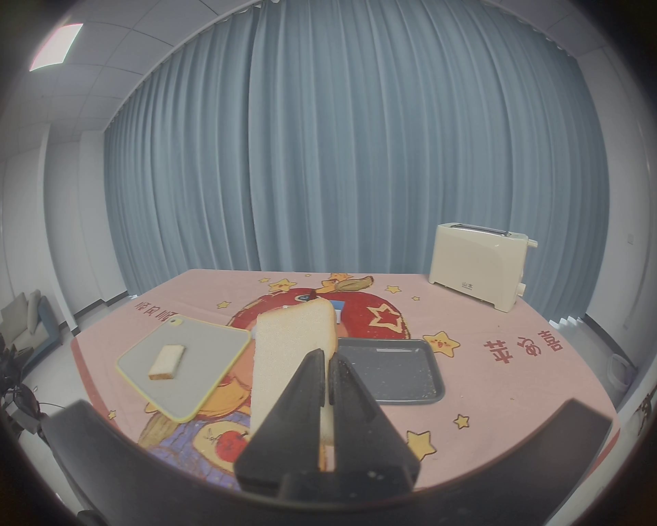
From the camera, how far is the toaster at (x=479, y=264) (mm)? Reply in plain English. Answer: The z-distance from the camera to the toaster at (x=479, y=264) is 321 millimeters.
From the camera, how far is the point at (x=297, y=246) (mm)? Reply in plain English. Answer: The z-distance from the camera to the point at (x=297, y=246) is 1100 millimeters.
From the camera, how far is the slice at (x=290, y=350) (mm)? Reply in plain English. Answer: The z-distance from the camera to the slice at (x=290, y=350) is 92 millimeters.
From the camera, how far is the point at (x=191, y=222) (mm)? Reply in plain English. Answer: The z-distance from the camera to the point at (x=191, y=222) is 1210 millimeters.
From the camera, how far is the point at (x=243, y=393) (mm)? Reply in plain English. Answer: The z-distance from the camera to the point at (x=243, y=393) is 190 millimeters.
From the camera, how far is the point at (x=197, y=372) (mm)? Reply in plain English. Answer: The z-distance from the camera to the point at (x=197, y=372) is 206 millimeters.
